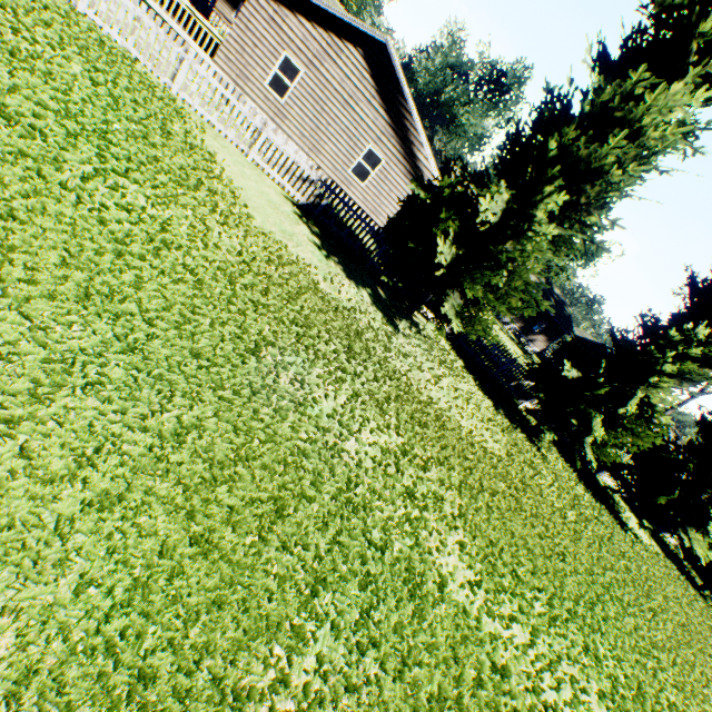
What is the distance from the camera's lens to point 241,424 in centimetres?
399

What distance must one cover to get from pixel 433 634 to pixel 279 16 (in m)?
20.4

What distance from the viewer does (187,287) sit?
481cm

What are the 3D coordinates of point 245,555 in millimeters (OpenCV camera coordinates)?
(-978, 1764, 3145)

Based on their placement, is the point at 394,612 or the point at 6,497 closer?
the point at 6,497

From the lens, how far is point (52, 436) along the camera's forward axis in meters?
2.72

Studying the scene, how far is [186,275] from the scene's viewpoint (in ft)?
16.6

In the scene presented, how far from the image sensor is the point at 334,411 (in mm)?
5566

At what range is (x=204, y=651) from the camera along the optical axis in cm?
252

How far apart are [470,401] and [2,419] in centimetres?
1068

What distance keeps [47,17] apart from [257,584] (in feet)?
36.3

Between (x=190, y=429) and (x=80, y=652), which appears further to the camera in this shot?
(x=190, y=429)

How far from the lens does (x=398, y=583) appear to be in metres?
4.21

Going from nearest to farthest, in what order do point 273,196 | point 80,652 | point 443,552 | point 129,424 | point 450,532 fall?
point 80,652 < point 129,424 < point 443,552 < point 450,532 < point 273,196

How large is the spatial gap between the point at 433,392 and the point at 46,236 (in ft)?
26.3

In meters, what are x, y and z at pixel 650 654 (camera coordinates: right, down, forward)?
(6.82, 6.92, 8.25)

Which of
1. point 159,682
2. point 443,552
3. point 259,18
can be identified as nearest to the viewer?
point 159,682

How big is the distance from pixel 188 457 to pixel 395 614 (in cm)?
278

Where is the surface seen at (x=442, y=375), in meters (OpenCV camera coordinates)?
(2.56, 0.58, 10.57)

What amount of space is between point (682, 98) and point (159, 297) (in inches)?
414

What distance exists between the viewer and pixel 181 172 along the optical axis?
700cm

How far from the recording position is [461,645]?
4.31 metres

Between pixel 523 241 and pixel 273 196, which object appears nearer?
pixel 523 241
